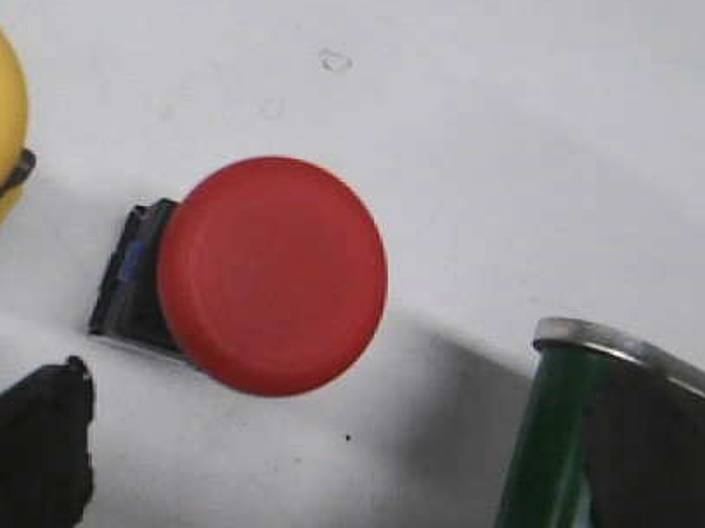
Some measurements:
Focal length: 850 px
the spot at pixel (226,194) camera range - 136 mm
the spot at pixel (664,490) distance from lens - 97 mm
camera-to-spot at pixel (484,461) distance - 235 mm
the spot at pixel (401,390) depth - 227 mm
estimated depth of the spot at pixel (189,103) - 211 mm
